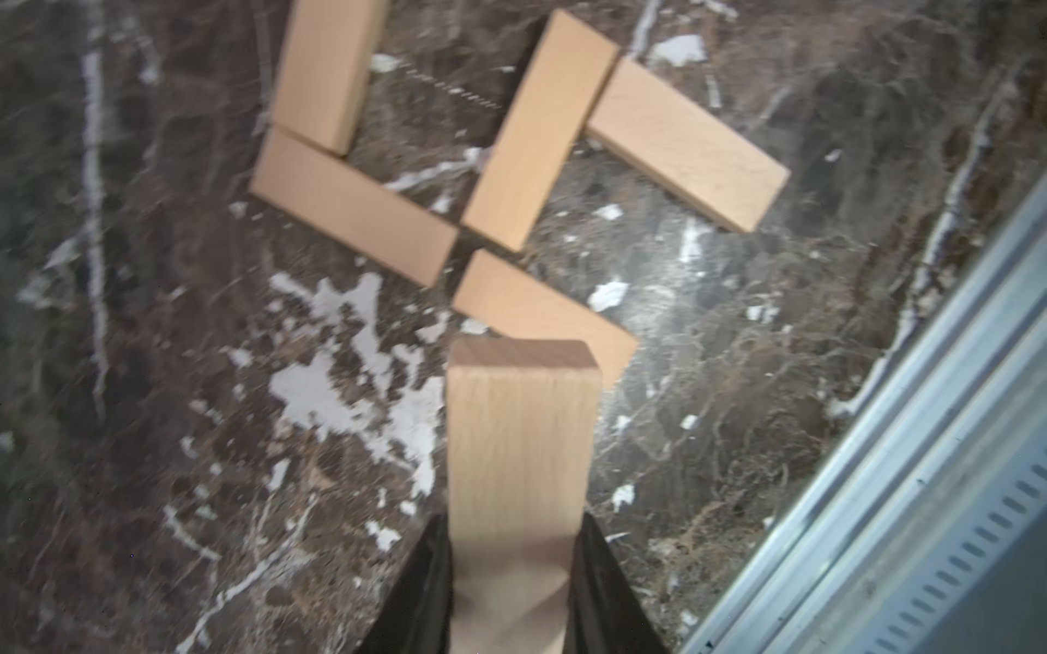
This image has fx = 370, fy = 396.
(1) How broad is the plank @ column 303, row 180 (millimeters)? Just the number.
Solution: 30
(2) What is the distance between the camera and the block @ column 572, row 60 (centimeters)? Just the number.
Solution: 15.3
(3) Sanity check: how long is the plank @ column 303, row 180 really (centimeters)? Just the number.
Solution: 9.0
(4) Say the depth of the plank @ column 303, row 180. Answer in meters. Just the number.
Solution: 0.162
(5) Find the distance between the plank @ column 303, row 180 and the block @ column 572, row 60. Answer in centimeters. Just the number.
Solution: 12.6
